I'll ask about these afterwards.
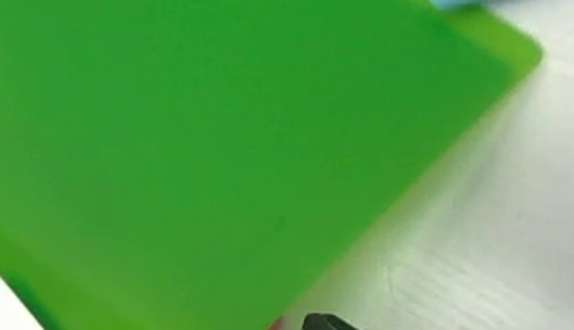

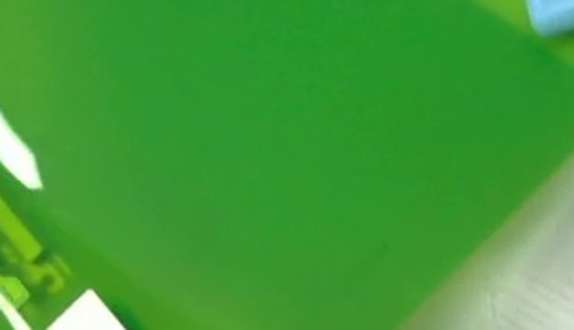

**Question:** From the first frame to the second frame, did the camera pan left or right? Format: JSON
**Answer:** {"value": "left"}

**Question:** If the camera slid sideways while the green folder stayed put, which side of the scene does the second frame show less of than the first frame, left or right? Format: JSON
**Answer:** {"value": "right"}

